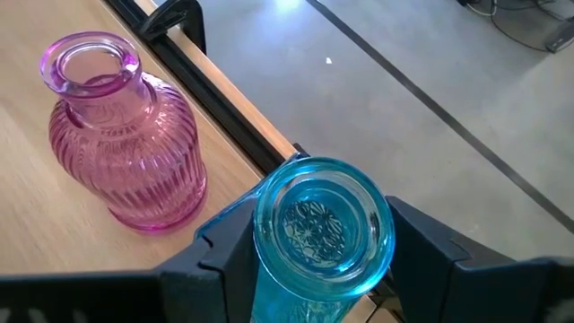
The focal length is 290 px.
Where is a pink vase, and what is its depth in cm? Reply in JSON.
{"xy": [124, 142], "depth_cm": 11.9}
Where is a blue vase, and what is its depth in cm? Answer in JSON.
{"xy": [324, 231], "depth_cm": 9.1}
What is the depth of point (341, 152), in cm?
139.0
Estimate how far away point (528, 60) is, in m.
2.072
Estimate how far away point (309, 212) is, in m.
0.093
